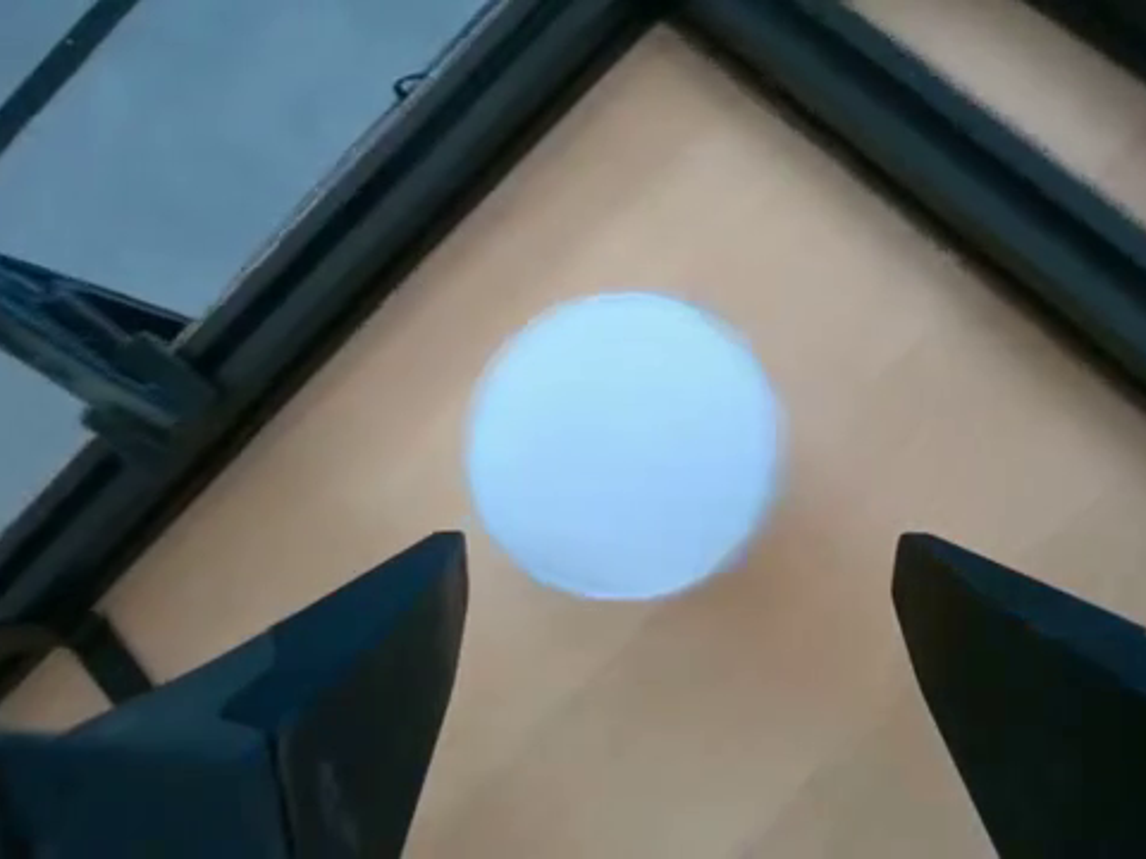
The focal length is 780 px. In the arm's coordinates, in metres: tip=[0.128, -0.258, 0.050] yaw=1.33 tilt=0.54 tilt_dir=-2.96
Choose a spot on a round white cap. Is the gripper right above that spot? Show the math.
Round white cap: pixel (624, 447)
Going straight down, the gripper lands at: (694, 556)
Offset right in the picture ≈ -0.009 m
Offset up in the picture ≈ 0.015 m
Picture right, in the arm's axes = (cos(yaw), sin(yaw)) = (cos(1.33), sin(1.33)) = (0.238, 0.971)
Picture up, in the arm's axes = (-sin(yaw), cos(yaw)) = (-0.971, 0.238)
Move = offset right × picture right + offset up × picture up = -0.009 × (0.238, 0.971) + 0.015 × (-0.971, 0.238) = (-0.017, -0.005) m
Goal = tip + move = (0.128, -0.258) + (-0.017, -0.005) = (0.111, -0.263) m
Distance to move = √((-0.017)² + (-0.005)²) = 0.018 m
Lined up (within 0.02 m)? 0.018 < 0.02, so yes
